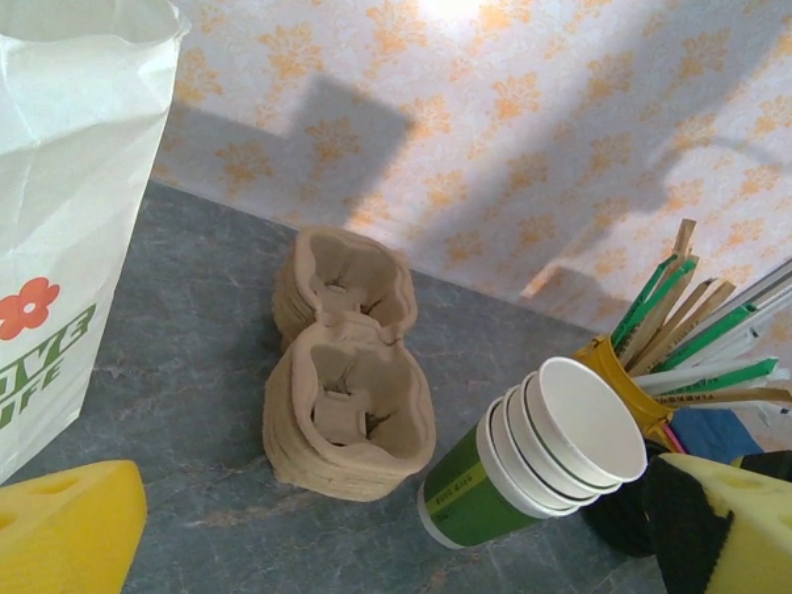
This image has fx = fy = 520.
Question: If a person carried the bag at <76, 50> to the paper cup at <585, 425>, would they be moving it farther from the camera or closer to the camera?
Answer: farther

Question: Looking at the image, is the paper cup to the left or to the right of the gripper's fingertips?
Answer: right

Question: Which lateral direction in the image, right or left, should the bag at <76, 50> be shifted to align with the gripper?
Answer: right

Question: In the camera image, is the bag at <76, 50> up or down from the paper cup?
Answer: up

